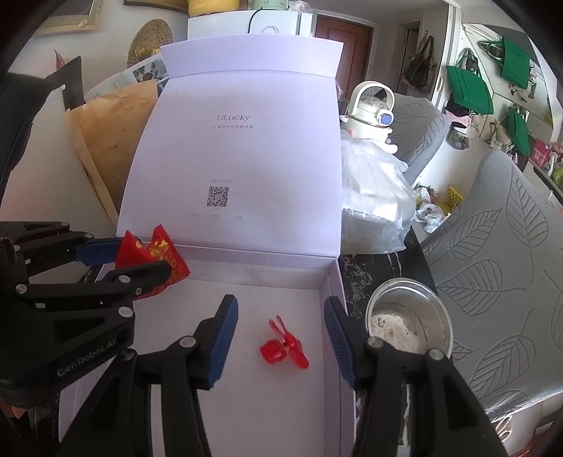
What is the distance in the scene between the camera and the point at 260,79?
203 mm

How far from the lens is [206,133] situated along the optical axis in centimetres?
19.2

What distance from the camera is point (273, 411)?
0.461ft

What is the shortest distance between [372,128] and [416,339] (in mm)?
336

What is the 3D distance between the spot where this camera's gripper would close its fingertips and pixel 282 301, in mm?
87

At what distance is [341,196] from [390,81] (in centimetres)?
321.5

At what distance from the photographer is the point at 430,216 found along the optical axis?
149.7 cm

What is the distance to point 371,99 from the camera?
300 mm

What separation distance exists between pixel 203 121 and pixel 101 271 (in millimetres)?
185

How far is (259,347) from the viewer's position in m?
0.18

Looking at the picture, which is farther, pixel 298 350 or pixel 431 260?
pixel 431 260

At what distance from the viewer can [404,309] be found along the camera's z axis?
19.5 cm

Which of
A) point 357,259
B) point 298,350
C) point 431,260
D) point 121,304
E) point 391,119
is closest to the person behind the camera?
point 121,304

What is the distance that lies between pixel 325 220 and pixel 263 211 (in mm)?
55

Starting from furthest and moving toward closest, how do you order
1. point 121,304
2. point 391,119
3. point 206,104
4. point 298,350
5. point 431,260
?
point 431,260 > point 391,119 > point 206,104 > point 298,350 > point 121,304

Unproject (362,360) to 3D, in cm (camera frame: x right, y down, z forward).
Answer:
(3.0, 4.3, 6.6)

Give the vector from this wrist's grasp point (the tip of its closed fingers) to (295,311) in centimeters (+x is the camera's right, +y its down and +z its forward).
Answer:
(1.4, 3.1, 7.8)

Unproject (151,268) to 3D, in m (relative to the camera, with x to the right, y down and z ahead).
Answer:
(-0.082, 0.016, 0.119)

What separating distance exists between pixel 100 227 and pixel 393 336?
38.4cm

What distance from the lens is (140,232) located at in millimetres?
180

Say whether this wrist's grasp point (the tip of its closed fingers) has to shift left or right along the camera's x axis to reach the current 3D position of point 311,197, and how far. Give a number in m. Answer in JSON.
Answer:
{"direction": "right", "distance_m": 0.027}

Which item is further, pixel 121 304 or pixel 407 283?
pixel 407 283

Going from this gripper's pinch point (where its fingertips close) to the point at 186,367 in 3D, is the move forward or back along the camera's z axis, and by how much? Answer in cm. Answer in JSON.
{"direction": "back", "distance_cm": 6.8}

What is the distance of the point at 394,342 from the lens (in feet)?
0.61

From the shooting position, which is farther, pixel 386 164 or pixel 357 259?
pixel 357 259

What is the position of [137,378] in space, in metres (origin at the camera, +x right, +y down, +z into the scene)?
(-0.050, 0.048, 0.053)

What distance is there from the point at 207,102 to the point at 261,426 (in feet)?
1.06
